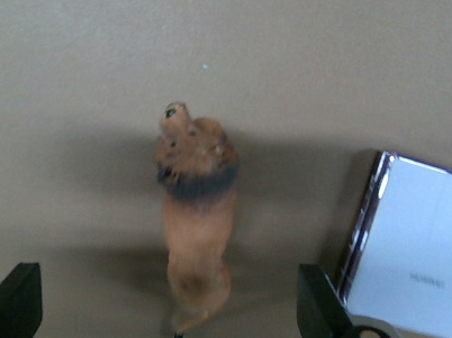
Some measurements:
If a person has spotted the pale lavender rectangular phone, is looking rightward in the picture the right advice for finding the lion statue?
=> No.
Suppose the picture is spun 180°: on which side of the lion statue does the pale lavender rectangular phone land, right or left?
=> Left.
